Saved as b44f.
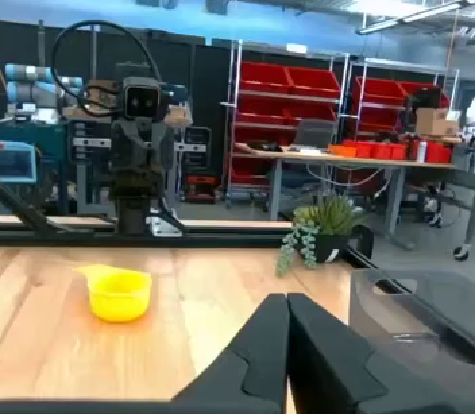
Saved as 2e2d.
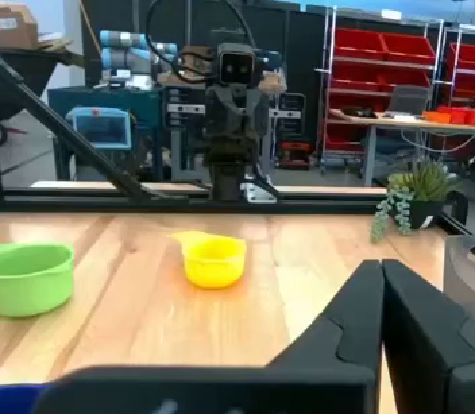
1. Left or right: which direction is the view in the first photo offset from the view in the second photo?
Right.
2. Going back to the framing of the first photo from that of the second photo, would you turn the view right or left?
Right.
